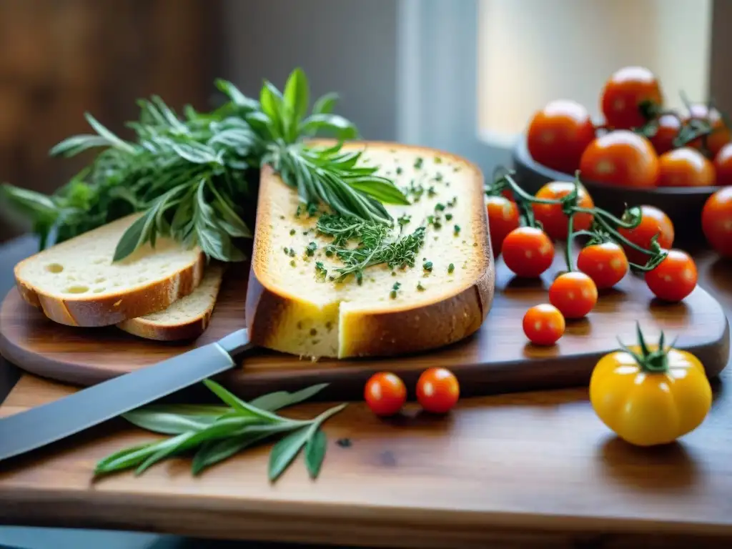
Give the true size of the fresh herb bunch near (226, 432) along its longest axis. Measure in m.
0.128 m

gripper aperture needed for the yellow tomato near (650, 393)? Measure in m.
0.059 m

Tell me if the cherry tomato near (620, 160) would slide into a 0.02 m opening without touching the sides.
Nope

From the camera, how far is the yellow tomato near (650, 393)? Measure in m.
0.636 m

Between the dark bowl near (623, 196) and the yellow tomato near (650, 393), what's the distance? Measure in m.
0.278 m

